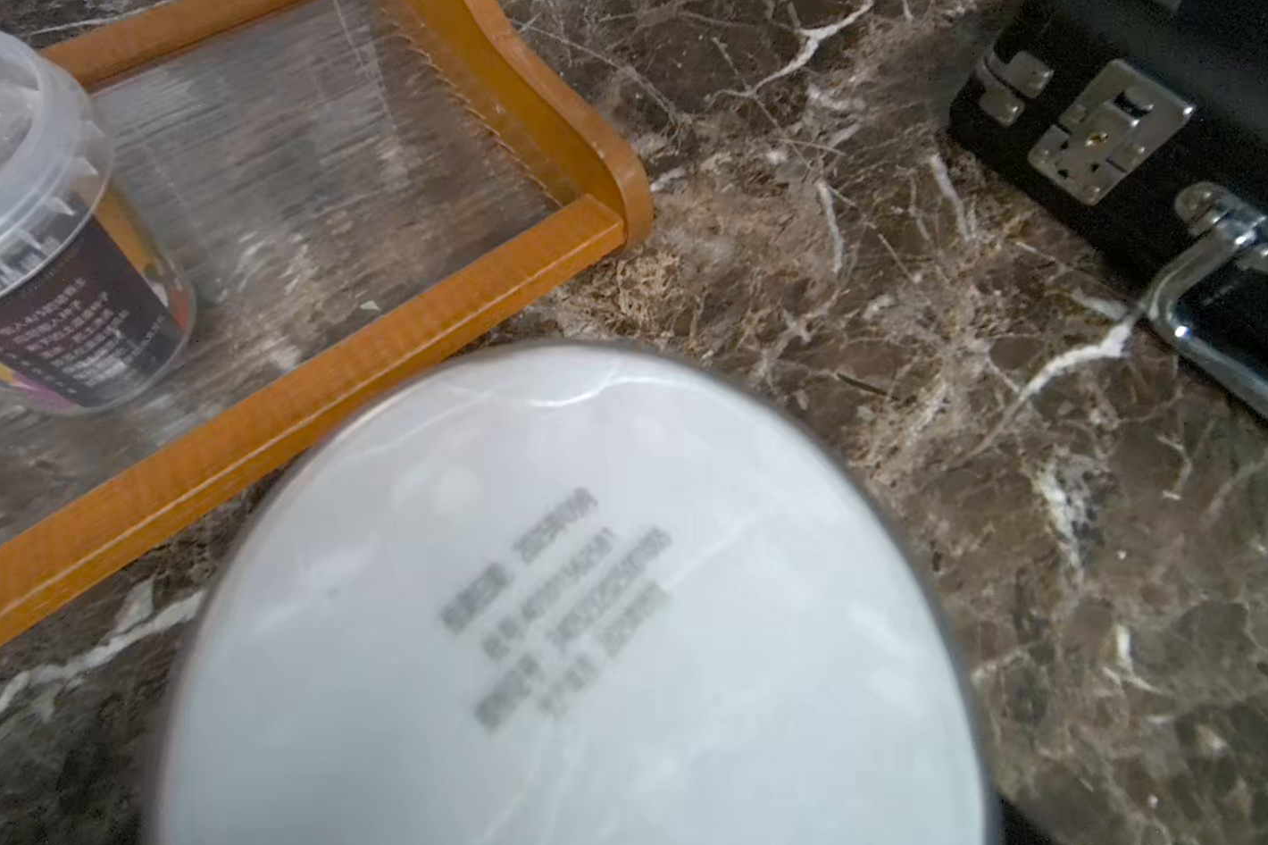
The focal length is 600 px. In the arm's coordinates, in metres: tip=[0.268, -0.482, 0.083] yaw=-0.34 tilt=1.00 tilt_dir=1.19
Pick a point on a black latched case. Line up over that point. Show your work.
Black latched case: pixel (1225, 135)
Spot straight below the gripper: (569, 729)
Error right in the image ≈ 0.194 m
Error up in the image ≈ 0.144 m
Image right, in the arm's axes = (cos(yaw), sin(yaw)) = (cos(-0.34), sin(-0.34)) = (0.943, -0.333)
Image up, in the arm's axes = (-sin(yaw), cos(yaw)) = (0.333, 0.943)
Move = error right * image right + error up * image up = 0.194 * (0.943, -0.333) + 0.144 * (0.333, 0.943) = (0.231, 0.071) m
New position = tip + move = (0.268, -0.482) + (0.231, 0.071) = (0.499, -0.411) m
Length of the move = sqrt(0.231^2 + 0.071^2) = 0.242 m
Lined up before moving (within 0.02 m)? 0.242 >= 0.02, so no
